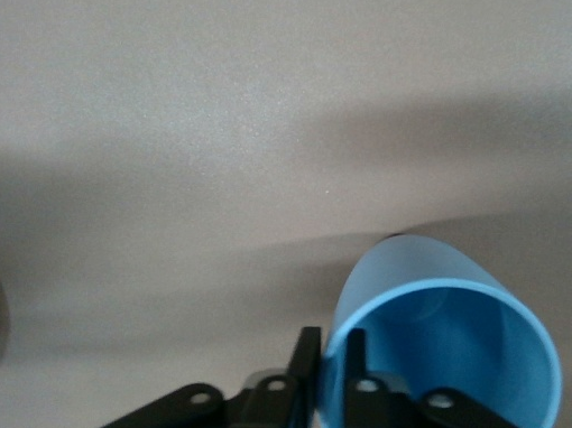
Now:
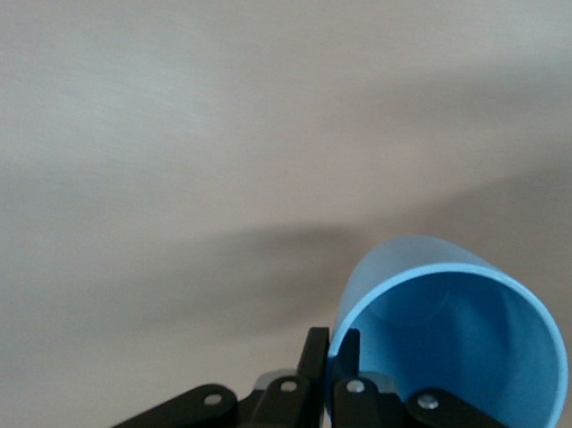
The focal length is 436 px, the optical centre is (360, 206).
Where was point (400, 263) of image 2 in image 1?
moved
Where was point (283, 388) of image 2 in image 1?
on the gripper
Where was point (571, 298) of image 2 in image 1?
out of view
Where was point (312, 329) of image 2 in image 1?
on the gripper
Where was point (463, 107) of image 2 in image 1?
out of view
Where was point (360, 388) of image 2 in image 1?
on the gripper
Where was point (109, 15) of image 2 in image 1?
[496, 34]
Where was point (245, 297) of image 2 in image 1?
out of view
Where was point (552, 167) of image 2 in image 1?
out of view
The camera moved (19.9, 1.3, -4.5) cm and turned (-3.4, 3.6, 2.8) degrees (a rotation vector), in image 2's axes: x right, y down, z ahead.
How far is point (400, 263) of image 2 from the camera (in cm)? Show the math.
Match in image 1: it moved, so can't triangulate
Depth by eye ≈ 14.8 cm
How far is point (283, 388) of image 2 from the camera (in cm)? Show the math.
Match in image 1: it moves with the camera, so can't triangulate
Depth by eye ≈ 11.7 cm
